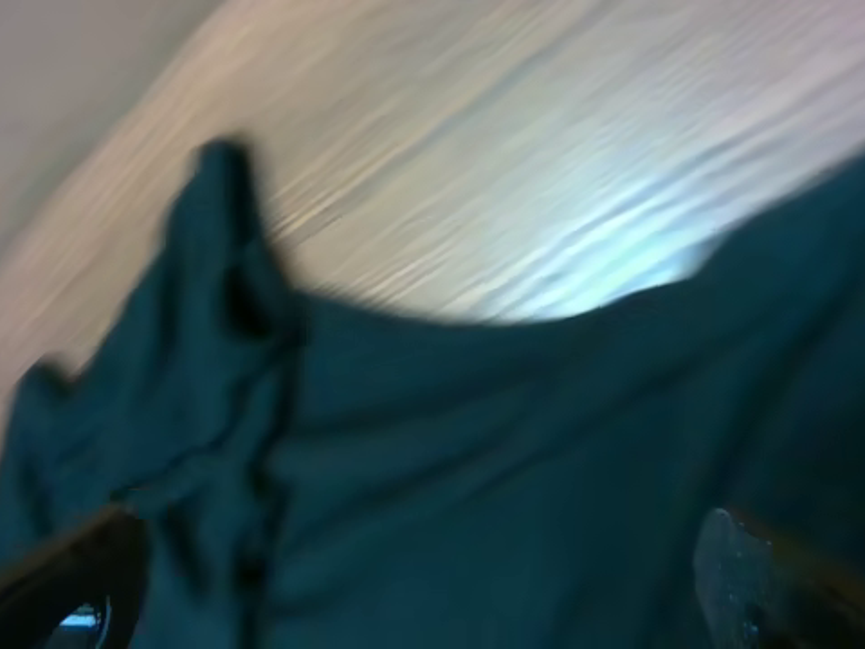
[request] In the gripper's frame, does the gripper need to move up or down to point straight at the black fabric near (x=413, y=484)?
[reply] Down.
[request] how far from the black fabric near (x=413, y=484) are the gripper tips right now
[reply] 20 cm.
